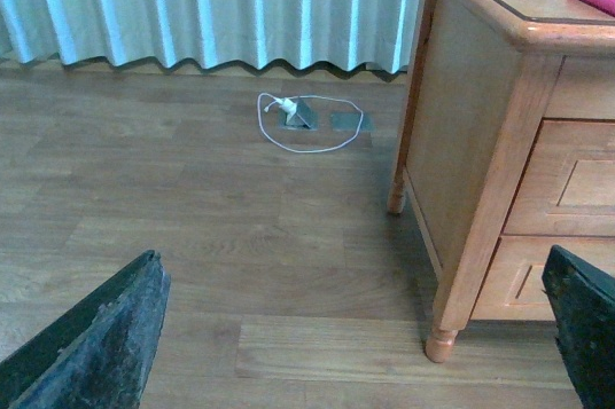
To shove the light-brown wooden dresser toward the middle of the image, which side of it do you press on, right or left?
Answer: right
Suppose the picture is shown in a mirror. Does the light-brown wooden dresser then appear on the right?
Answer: no
